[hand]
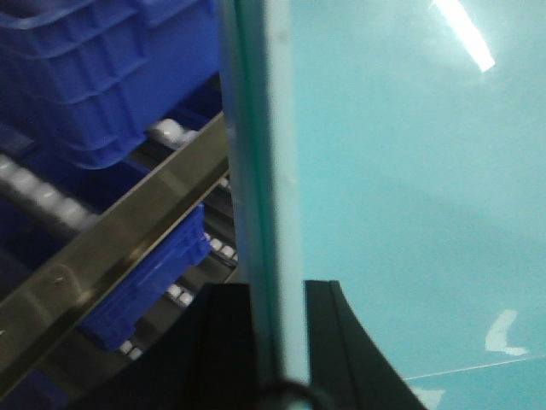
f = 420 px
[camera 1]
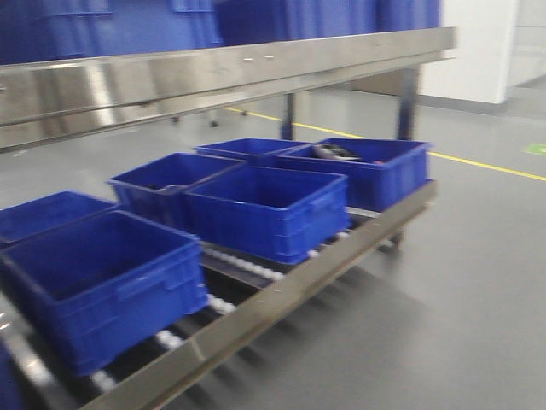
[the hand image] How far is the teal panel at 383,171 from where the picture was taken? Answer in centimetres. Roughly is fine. 17
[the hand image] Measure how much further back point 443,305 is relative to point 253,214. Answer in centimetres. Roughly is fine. 11
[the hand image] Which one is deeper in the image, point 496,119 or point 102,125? point 102,125
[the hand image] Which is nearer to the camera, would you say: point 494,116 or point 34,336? point 494,116
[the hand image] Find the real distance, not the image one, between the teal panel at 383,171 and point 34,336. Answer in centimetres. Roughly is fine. 35
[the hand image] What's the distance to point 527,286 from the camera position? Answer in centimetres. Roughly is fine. 20
